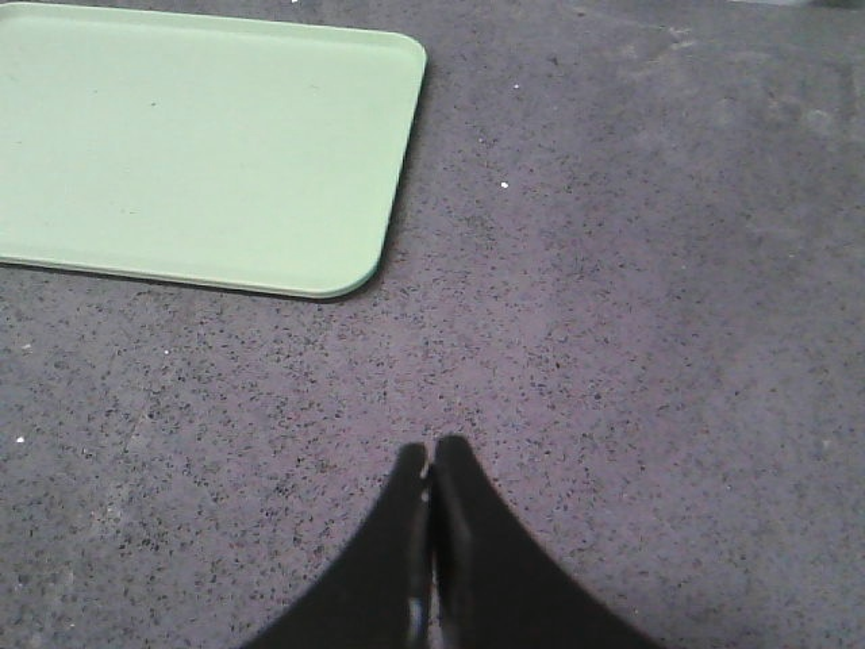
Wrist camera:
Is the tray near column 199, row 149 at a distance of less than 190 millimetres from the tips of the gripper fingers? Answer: No.
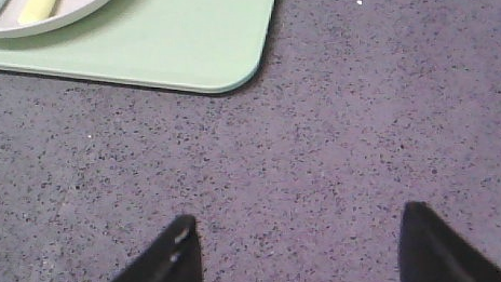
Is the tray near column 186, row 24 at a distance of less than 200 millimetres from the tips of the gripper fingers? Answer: No.
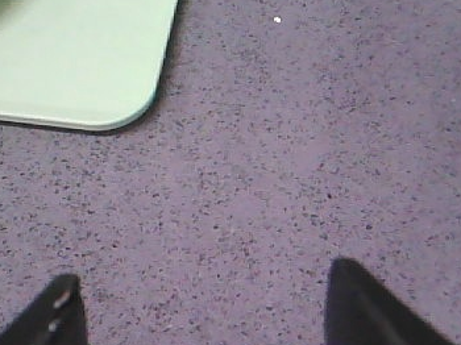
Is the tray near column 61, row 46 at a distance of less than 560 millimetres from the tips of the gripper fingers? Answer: Yes.
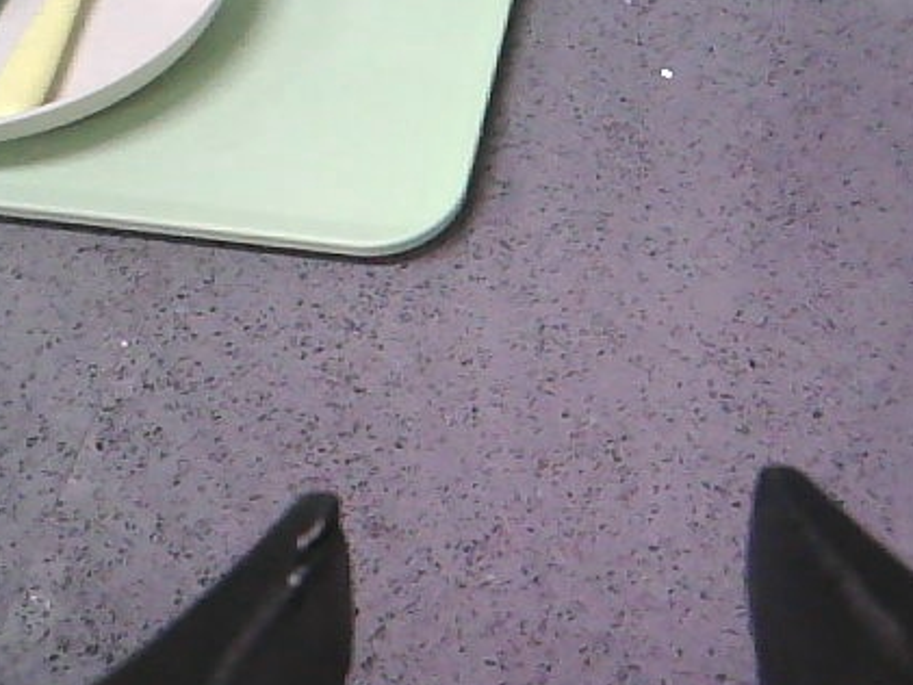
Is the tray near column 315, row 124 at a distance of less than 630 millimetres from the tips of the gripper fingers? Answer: Yes.
